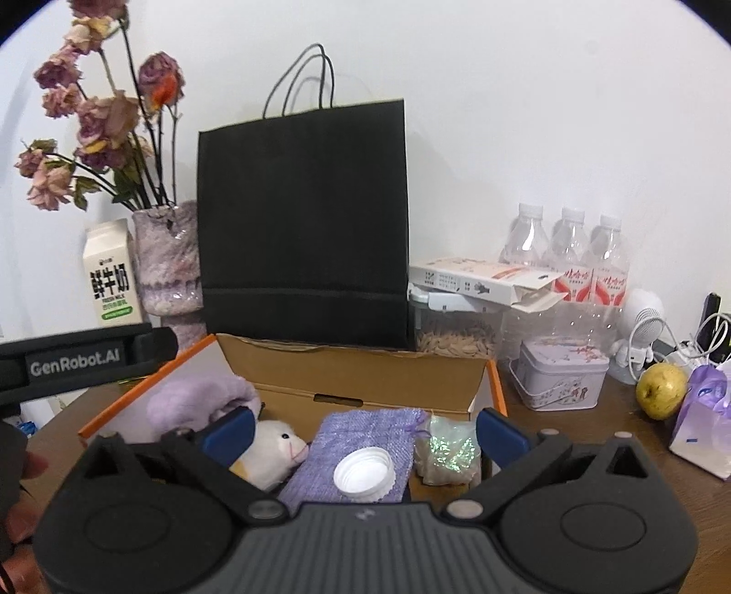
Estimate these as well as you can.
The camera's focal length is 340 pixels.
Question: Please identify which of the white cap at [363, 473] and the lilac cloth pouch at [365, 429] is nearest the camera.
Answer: the white cap

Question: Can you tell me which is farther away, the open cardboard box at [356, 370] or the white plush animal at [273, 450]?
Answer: the open cardboard box

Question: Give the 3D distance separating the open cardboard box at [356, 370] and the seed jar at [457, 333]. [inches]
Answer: 4.7 inches

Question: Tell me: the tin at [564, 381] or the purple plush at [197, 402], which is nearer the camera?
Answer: the purple plush

